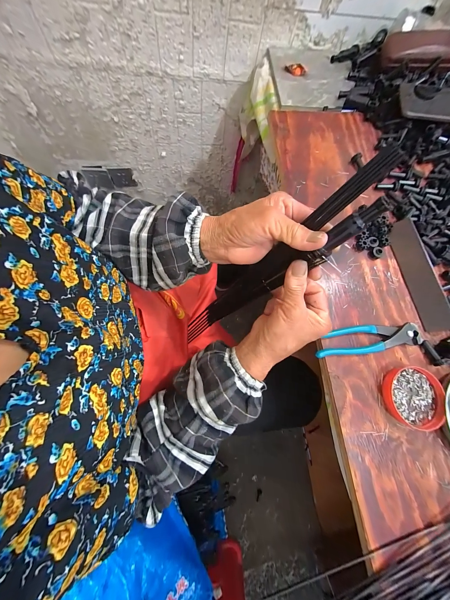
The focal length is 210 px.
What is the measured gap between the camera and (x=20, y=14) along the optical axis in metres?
0.428

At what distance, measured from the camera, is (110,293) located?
238mm

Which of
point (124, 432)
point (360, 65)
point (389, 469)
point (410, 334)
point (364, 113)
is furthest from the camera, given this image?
point (360, 65)

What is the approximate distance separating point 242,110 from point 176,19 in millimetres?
240

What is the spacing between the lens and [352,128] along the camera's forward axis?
45.4cm

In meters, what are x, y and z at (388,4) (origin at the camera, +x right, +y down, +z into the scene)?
(0.366, -0.660, 0.473)

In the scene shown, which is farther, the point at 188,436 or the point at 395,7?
the point at 395,7

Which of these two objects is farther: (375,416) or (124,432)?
(375,416)

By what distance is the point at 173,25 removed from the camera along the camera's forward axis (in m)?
0.470

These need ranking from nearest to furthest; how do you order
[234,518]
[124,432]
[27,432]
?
[27,432] < [124,432] < [234,518]

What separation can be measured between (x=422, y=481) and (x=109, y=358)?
16.53 inches

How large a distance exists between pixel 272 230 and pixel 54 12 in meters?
0.688

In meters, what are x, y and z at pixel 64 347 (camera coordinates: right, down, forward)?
(-0.129, 0.038, 0.170)

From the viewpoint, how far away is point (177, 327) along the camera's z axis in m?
0.437

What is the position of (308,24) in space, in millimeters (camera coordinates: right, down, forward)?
(193, -640, 491)

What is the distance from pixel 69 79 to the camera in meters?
0.531

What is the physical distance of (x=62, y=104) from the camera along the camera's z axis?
1.896ft

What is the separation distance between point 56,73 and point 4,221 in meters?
0.669

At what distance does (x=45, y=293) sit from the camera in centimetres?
16.7

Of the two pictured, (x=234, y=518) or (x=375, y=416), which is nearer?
(x=375, y=416)

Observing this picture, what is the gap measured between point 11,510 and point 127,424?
106 mm

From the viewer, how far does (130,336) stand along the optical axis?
0.886ft

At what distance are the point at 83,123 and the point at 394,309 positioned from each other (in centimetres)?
92.9
